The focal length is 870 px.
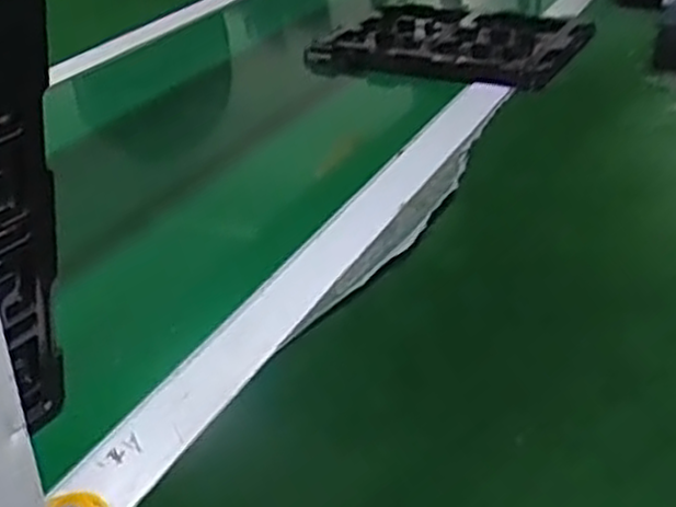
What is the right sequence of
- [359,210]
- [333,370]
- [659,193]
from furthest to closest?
[359,210]
[659,193]
[333,370]

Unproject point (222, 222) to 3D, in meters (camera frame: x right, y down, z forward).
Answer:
(-0.140, -0.037, 1.051)

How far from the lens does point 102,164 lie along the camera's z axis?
3.600 ft

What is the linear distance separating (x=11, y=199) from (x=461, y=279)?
27.9 cm

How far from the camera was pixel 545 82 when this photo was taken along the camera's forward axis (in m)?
0.815

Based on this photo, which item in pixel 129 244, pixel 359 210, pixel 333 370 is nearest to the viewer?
pixel 333 370

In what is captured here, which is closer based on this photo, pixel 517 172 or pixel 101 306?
pixel 517 172

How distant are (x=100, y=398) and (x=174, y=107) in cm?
40.0

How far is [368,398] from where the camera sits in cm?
46.8

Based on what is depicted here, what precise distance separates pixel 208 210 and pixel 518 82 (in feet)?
1.372

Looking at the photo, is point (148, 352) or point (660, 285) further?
point (148, 352)

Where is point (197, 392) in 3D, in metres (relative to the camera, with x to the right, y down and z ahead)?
(-0.077, 0.076, 0.474)

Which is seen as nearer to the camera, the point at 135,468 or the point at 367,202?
the point at 135,468

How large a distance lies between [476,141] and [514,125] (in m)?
0.034

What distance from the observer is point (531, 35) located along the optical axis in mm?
940

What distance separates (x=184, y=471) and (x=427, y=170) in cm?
35.5

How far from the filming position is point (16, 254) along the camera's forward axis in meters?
0.390

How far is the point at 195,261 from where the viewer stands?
1084 millimetres

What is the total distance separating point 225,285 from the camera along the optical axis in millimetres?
1076

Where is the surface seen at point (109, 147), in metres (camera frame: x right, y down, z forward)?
(-0.290, -0.135, 1.088)

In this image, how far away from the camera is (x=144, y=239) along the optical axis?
1.104 metres

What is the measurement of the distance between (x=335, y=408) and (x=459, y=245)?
169 millimetres

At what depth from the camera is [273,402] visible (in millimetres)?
468
